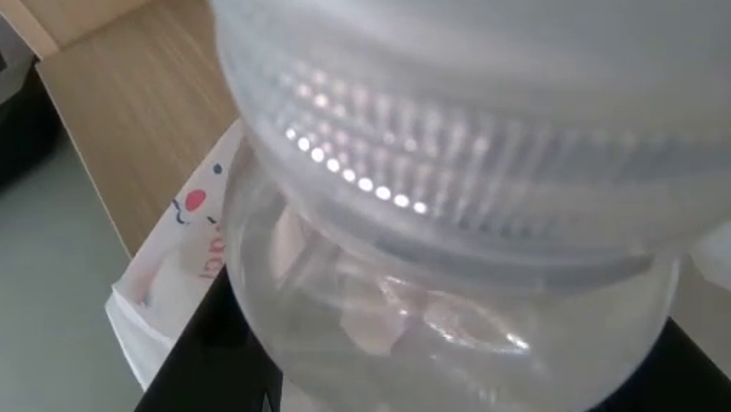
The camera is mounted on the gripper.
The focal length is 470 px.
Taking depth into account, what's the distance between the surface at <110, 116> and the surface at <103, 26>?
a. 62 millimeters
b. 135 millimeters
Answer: b
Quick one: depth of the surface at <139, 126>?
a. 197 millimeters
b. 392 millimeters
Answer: b
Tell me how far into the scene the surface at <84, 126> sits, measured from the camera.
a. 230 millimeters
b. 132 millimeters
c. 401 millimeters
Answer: c
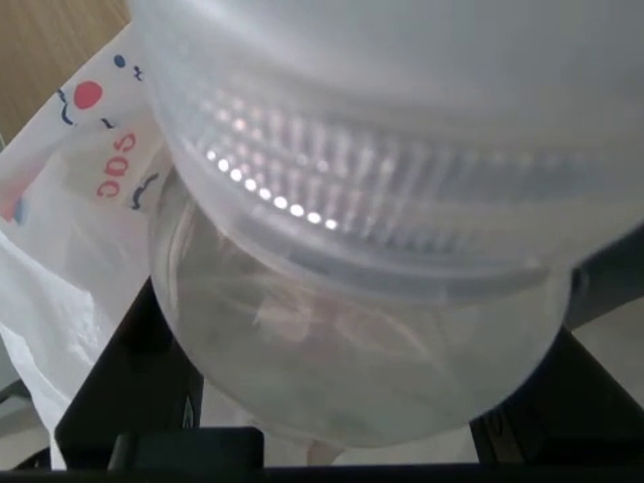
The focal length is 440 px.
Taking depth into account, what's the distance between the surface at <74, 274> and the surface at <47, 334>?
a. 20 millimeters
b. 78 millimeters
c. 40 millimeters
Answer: a
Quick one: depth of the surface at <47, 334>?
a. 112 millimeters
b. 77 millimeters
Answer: a
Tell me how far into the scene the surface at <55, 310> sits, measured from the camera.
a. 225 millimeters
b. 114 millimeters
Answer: b
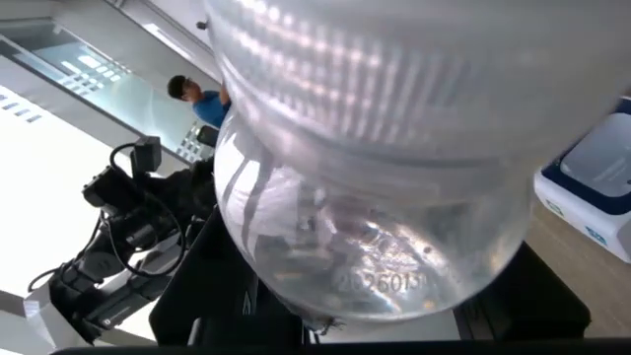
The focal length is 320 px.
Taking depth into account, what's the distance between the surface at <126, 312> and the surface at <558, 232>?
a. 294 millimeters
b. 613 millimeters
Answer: b
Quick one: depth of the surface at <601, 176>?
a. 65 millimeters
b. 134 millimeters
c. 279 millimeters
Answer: c
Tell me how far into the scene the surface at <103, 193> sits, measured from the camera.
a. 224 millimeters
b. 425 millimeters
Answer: b
